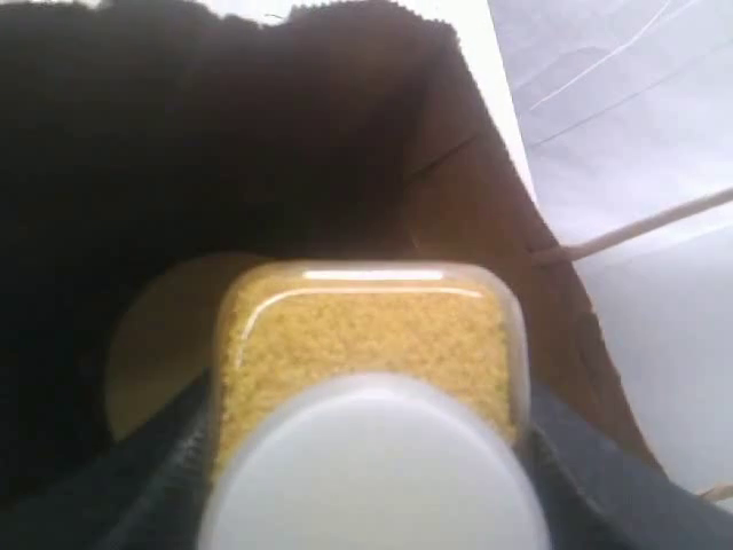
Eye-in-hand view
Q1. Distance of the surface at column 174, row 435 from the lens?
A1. Approx. 7.9 cm

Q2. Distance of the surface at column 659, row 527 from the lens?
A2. Approx. 6.4 cm

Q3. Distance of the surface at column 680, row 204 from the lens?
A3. Approx. 53.3 cm

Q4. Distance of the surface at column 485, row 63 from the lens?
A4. Approx. 61.2 cm

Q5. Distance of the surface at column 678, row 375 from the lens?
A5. Approx. 54.0 cm

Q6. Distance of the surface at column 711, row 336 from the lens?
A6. Approx. 51.2 cm

